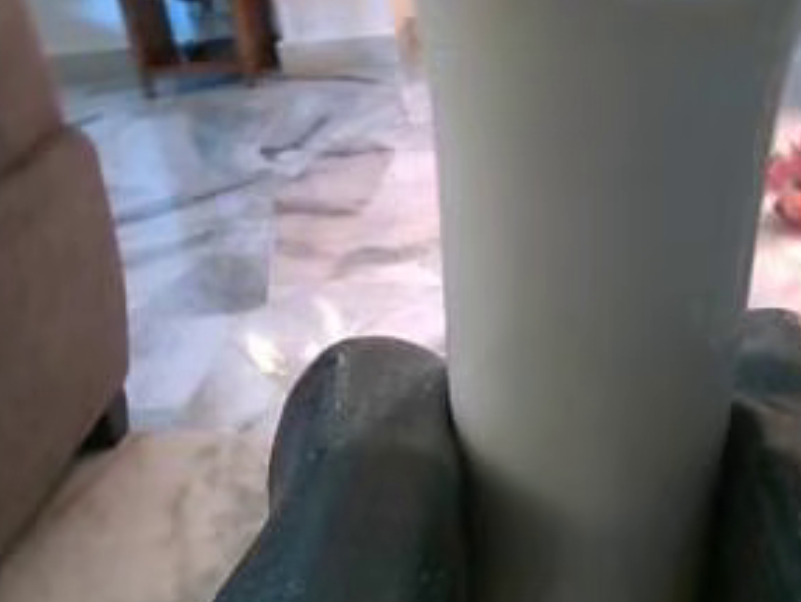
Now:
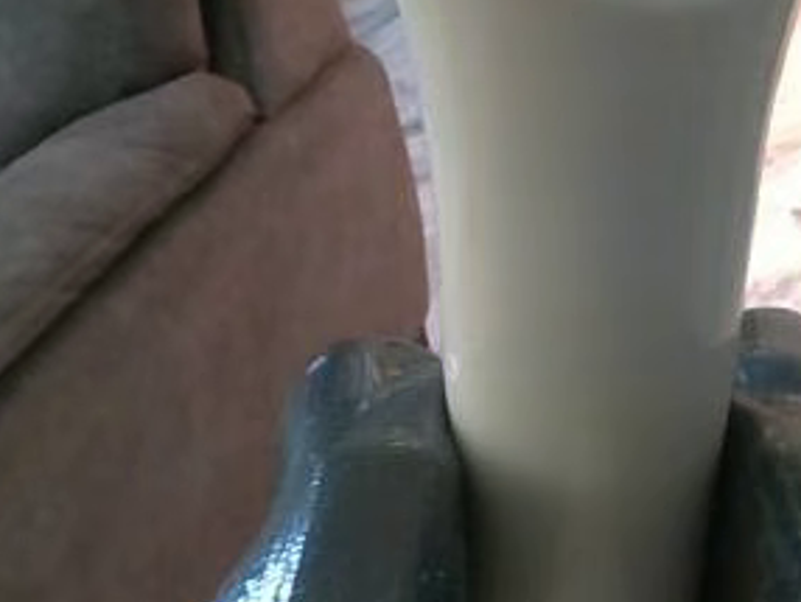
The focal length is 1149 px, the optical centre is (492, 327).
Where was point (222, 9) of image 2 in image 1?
out of view
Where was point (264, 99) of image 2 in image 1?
out of view
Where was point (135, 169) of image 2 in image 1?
out of view
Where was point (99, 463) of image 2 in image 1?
out of view
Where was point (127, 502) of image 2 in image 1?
out of view
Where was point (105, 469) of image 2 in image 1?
out of view
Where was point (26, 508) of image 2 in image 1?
out of view
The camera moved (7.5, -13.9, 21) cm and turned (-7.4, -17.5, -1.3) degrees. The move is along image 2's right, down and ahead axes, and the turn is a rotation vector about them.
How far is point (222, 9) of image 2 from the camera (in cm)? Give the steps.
Match in image 1: out of view, so can't triangulate
Depth by eye: about 111.8 cm
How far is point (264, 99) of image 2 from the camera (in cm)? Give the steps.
Match in image 1: out of view, so can't triangulate
Depth by eye: about 114.1 cm
